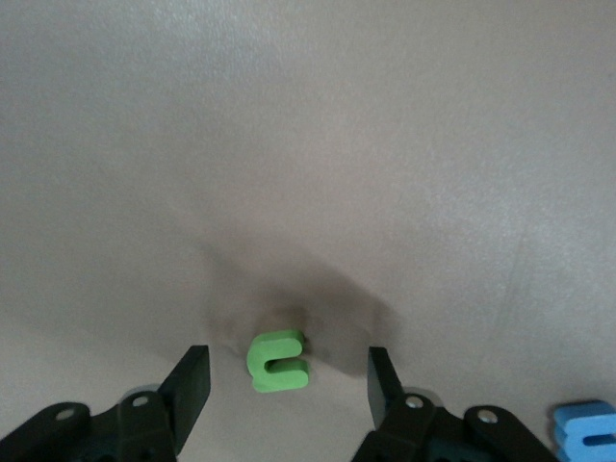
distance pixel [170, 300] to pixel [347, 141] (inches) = 3.8
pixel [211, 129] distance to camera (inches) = 5.6
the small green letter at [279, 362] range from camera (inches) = 6.2
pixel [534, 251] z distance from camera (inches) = 5.7
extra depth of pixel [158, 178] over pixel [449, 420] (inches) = 1.4
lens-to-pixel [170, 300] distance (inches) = 6.2
